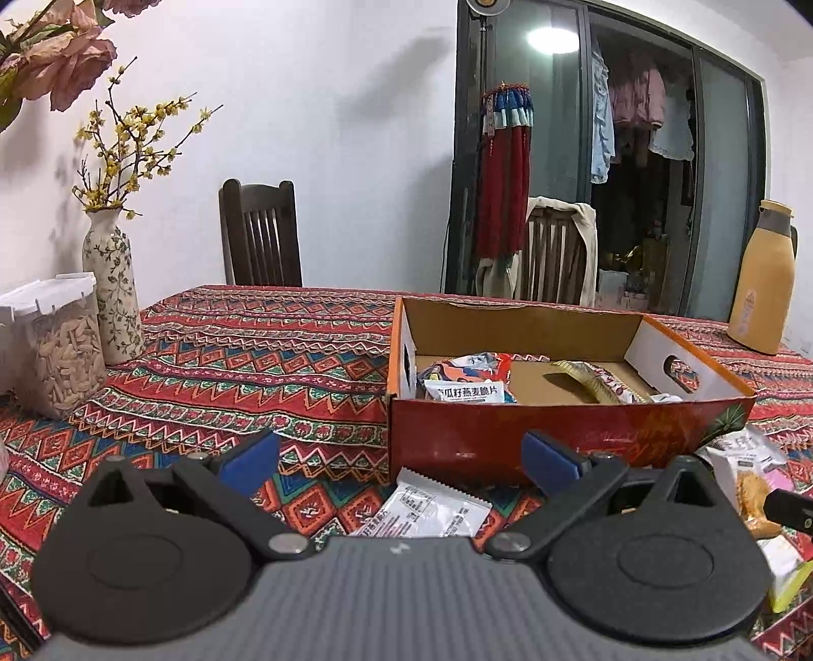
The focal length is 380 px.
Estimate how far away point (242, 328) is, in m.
0.510
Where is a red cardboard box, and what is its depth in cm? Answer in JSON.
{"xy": [447, 441], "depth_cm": 22.8}
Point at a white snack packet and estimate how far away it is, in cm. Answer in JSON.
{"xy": [483, 389], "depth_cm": 29.1}
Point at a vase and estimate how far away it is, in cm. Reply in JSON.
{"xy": [105, 248], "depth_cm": 32.9}
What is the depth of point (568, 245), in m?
1.575
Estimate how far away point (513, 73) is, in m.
1.664
